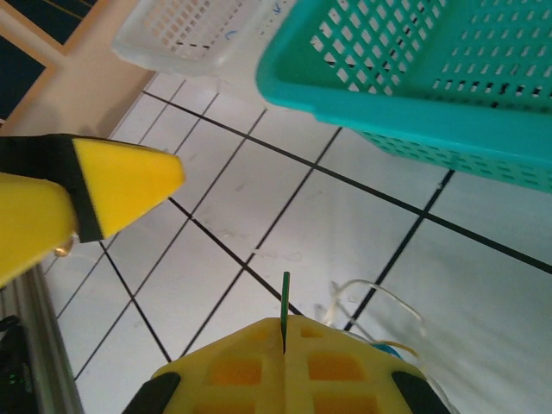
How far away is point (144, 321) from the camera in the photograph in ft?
1.04

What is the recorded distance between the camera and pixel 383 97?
0.14 meters

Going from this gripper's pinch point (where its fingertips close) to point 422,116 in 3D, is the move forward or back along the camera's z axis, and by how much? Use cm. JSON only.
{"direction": "forward", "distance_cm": 2.9}

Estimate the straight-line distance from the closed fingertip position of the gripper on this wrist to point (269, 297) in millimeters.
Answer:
162

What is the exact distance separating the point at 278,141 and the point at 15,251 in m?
0.26

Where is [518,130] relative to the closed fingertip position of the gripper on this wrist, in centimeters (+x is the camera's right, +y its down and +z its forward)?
(7.1, -5.8, 0.9)

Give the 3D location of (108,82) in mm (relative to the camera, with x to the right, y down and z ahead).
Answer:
(-293, -224, 591)

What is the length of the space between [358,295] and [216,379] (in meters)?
0.16

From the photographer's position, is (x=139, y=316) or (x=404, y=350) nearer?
(x=404, y=350)

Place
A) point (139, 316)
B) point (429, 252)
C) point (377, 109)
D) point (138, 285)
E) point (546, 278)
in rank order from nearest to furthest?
point (377, 109) → point (546, 278) → point (429, 252) → point (139, 316) → point (138, 285)

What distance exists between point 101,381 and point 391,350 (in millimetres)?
272

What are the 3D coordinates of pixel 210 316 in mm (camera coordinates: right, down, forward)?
(-53, 86, 276)

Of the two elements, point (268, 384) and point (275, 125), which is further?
point (275, 125)

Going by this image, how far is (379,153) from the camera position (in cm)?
25.3

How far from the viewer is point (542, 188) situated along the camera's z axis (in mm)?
173

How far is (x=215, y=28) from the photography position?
45.2cm

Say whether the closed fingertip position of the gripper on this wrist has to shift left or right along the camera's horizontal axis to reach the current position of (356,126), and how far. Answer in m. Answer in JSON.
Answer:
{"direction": "right", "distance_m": 0.032}

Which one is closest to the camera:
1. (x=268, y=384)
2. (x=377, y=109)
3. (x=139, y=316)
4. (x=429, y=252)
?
(x=268, y=384)

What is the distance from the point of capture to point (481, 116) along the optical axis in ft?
0.36

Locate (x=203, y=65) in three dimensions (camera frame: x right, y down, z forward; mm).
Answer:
(-50, -101, 236)

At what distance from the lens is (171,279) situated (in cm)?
32.2

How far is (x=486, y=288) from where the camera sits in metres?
0.18

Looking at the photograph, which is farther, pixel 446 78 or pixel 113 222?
pixel 446 78

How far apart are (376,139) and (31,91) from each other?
0.57 m

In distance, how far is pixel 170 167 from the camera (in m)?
0.18

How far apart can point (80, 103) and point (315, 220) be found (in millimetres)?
520

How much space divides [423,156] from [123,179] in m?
0.17
